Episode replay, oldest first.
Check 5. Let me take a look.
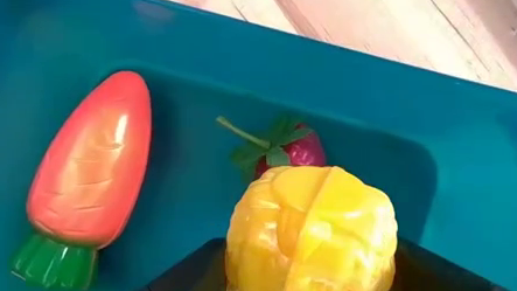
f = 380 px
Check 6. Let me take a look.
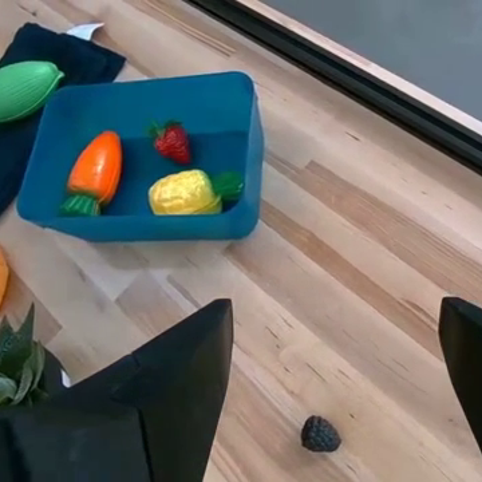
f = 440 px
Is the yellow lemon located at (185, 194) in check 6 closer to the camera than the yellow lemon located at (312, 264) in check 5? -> No
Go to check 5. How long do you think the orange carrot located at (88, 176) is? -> About 90 millimeters
